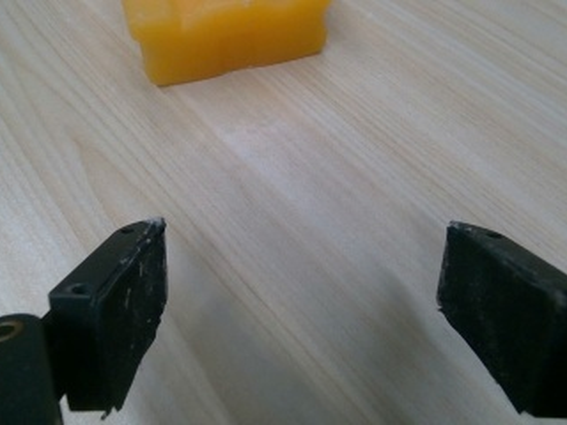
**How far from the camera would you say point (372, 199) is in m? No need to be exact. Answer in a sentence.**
In this image, the depth of point (372, 199) is roughly 0.13 m.

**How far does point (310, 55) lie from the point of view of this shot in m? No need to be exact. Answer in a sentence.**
In camera coordinates, point (310, 55) has a depth of 0.16 m.

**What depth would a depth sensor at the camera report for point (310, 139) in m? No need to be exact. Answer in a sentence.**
The distance between the lens and point (310, 139) is 0.14 m.

